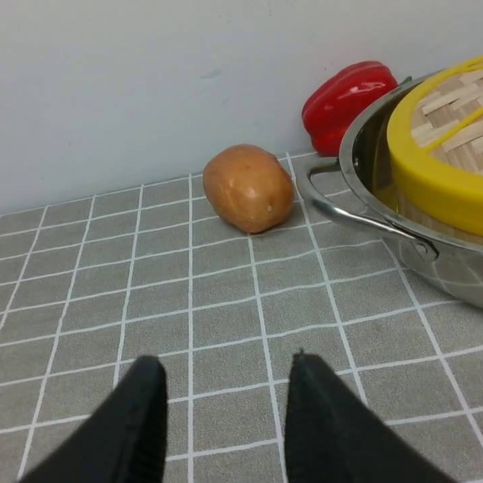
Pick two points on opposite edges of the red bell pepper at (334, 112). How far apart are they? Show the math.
True size: about 8.2 cm
Endpoints: (311, 140), (378, 61)
Apparent size = sqrt((378 - 311)^2 + (140 - 61)^2) = 104 px
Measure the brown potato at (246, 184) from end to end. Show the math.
True size: about 7.2 cm
Endpoints: (223, 150), (274, 225)
Apparent size = sqrt((274 - 223)^2 + (225 - 150)^2) = 91 px
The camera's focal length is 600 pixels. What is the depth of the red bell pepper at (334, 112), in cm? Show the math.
Depth = focal length * true size / apparent size = 600 * 8.2 / 104 = 47.3 cm
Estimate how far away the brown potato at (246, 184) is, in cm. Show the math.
Depth = focal length * true size / apparent size = 600 * 7.2 / 91 = 47.5 cm
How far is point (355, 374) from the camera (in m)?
0.323
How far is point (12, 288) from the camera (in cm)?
48.0
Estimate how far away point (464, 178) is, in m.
0.298
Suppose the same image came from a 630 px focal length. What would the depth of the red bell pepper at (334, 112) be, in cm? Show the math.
Depth = focal length * true size / apparent size = 630 * 8.2 / 104 = 49.7 cm
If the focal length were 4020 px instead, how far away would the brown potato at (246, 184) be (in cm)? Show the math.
Depth = focal length * true size / apparent size = 4020 * 7.2 / 91 = 318.1 cm
